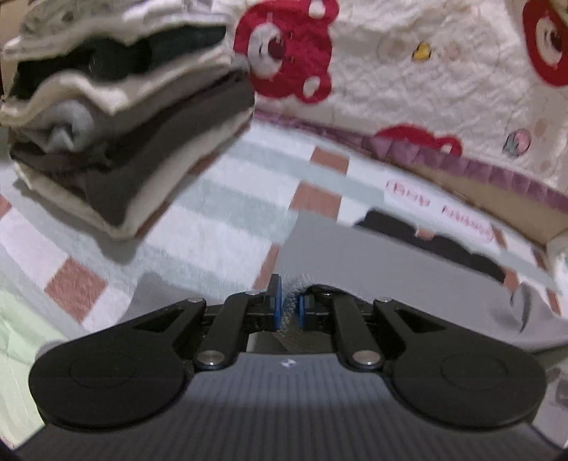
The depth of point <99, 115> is 17.1 cm.
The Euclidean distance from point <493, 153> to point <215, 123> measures 54.0 cm.
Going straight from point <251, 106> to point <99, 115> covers 31.2 cm.
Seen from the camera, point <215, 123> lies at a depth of 35.4 cm.
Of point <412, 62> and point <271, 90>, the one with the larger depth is point <271, 90>.
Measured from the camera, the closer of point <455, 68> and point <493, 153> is point <455, 68>.
